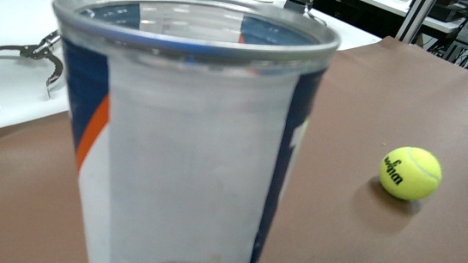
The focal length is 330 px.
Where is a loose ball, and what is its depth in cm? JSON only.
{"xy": [409, 174], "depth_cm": 39.4}
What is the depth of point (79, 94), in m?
0.073
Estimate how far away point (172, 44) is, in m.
0.061
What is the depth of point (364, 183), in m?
0.442
